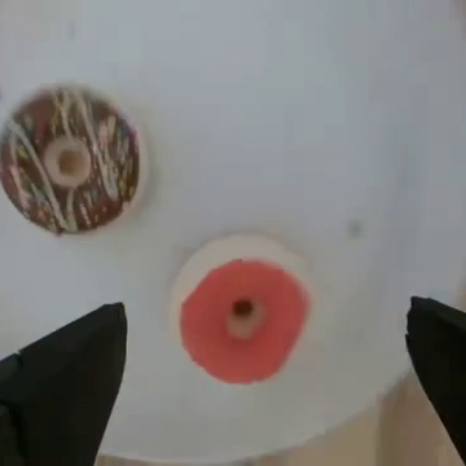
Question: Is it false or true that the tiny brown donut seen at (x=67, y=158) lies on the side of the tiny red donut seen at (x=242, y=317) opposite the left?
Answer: false

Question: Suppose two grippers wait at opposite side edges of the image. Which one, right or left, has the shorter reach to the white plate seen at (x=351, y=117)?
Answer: right

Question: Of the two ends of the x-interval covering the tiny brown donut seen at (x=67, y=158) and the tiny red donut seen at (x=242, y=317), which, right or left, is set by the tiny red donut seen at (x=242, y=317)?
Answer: right

